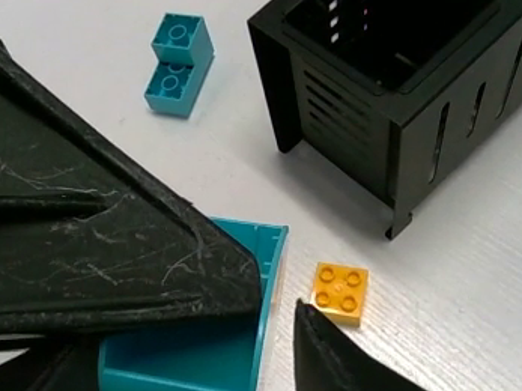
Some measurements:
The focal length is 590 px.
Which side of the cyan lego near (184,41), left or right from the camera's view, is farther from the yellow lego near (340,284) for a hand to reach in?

left

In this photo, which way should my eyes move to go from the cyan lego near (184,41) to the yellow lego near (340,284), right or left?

right

